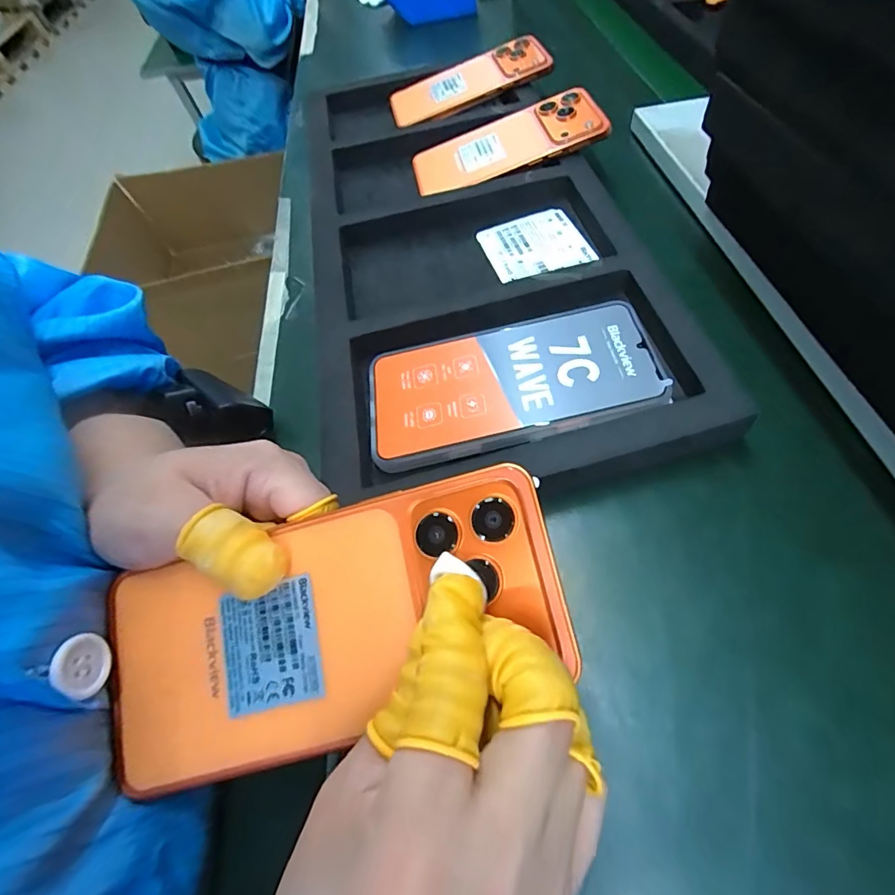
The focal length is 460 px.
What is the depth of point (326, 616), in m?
0.160
